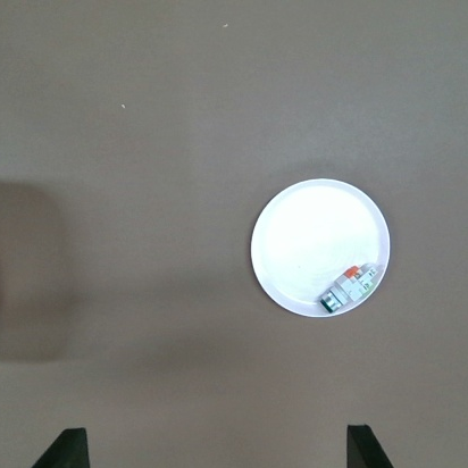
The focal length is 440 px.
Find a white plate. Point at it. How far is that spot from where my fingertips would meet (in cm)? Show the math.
Where the fingertips would meet: at (217, 434), depth ≈ 16.4 cm
White plate: at (320, 227), depth ≈ 59.4 cm
Forward = object depth - fingertip depth = 59.4 - 16.4 = 43.0 cm
Right of the fingertips ≈ 11.1 cm
Down from the fingertips ≈ -12.3 cm
Distance = sqrt(forward^2 + right^2 + down^2) = sqrt(43.0^2 + 11.1^2 + (-12.3)^2) = 46.1 cm
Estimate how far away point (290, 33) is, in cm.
56.2
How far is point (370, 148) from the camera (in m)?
0.582
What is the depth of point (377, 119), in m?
0.576
